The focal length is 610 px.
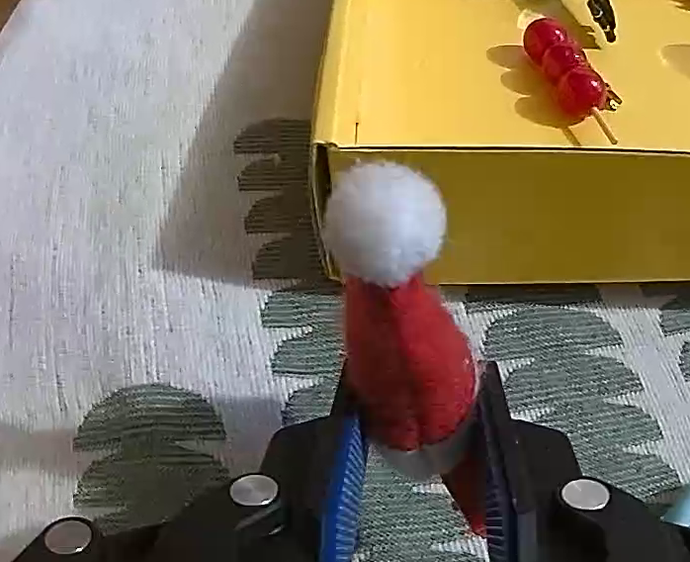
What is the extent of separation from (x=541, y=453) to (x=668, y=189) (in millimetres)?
90

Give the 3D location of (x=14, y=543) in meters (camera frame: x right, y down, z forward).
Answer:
(-0.093, 0.074, 0.141)

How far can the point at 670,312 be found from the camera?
0.608ft

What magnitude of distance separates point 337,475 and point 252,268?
11.0cm

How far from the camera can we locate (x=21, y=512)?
0.147m

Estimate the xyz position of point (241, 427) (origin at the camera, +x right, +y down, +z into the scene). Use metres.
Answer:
(-0.028, 0.040, 0.161)

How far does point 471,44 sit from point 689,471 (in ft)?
0.632

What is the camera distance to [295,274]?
187mm

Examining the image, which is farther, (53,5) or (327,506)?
(53,5)

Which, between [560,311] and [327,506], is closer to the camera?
[327,506]

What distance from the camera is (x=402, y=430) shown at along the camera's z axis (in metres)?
0.097

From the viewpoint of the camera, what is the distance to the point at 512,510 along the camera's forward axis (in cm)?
7.7

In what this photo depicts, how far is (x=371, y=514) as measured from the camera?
15.1cm

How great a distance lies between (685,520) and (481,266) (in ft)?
0.305

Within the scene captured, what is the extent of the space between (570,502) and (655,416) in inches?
4.42

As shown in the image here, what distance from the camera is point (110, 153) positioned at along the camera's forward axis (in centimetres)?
21.3

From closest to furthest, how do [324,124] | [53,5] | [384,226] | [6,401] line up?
[384,226], [324,124], [6,401], [53,5]

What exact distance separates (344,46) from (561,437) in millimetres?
123

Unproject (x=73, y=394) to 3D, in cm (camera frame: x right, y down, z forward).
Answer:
(-8.0, 3.4, 16.6)

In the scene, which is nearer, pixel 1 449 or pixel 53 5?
pixel 1 449

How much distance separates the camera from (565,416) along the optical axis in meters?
0.167

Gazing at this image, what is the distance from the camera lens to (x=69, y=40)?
0.263 meters

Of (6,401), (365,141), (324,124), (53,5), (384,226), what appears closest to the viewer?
(384,226)
